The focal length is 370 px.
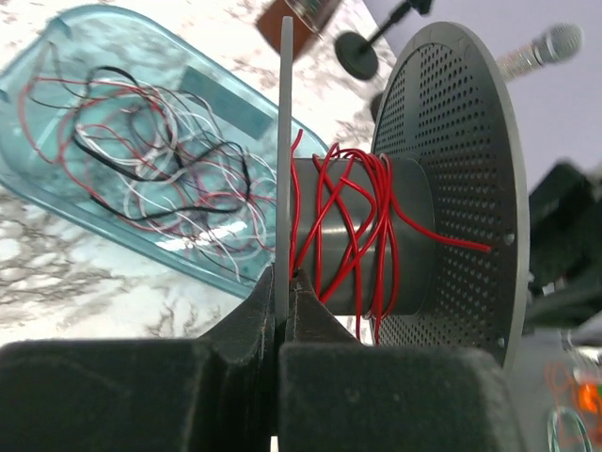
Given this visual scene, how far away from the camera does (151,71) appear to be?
0.487 meters

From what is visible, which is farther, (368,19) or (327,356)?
(368,19)

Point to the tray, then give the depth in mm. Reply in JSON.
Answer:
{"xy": [112, 235], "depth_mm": 387}

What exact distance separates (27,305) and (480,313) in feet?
1.294

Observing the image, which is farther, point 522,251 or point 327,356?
point 522,251

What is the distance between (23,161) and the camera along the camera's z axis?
377mm

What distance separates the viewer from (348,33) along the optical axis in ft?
2.437

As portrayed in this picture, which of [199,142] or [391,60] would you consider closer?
[199,142]

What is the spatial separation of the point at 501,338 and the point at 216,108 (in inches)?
18.29

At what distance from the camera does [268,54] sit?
62.1cm

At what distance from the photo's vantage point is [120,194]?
0.420 meters

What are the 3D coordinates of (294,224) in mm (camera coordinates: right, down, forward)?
(-3, -2, 147)

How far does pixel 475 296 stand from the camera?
119 mm

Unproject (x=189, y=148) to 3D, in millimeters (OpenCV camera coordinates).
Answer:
(-150, -108, 483)

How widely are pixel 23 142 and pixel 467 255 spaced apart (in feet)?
1.455

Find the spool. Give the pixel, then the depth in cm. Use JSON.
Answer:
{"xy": [451, 188], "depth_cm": 13.5}

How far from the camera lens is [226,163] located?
1.672ft

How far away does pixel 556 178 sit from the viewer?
0.287 m

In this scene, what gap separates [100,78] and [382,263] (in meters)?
0.447
